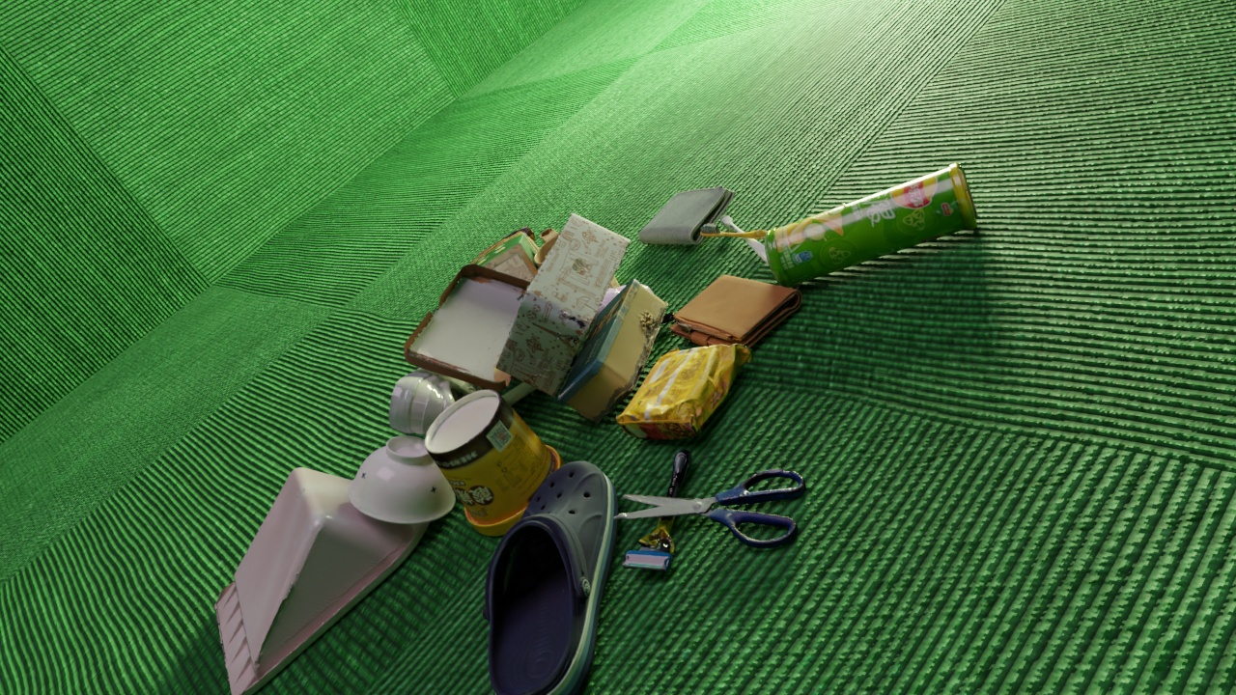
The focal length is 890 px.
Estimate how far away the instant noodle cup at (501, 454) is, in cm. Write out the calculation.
Opposite edges: (436, 417), (526, 508)
Actual size across the view ~ 13.4 cm
Size in pixels = sqrt((526 - 436)**2 + (508 - 417)**2) = 128 px
Distance from the camera = focal length * actual size / size in pixels = 890 * 13.4 / 128 = 93.2 cm
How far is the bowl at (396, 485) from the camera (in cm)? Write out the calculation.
Opposite edges: (349, 493), (454, 493)
Actual size across the view ~ 11.7 cm
Size in pixels = 454 - 349 = 105 px
Distance from the camera = focal length * actual size / size in pixels = 890 * 11.7 / 105 = 99.2 cm
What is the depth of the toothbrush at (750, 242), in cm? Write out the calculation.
Opposite edges: (722, 216), (767, 257)
Actual size across the view ~ 7.8 cm
Size in pixels = sqrt((767 - 722)**2 + (257 - 216)**2) = 61 px
Distance from the camera = focal length * actual size / size in pixels = 890 * 7.8 / 61 = 113.8 cm
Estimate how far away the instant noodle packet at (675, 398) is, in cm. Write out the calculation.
Opposite edges: (617, 423), (749, 349)
Actual size across the view ~ 15.6 cm
Size in pixels = sqrt((749 - 617)**2 + (423 - 349)**2) = 151 px
Distance from the camera = focal length * actual size / size in pixels = 890 * 15.6 / 151 = 91.9 cm
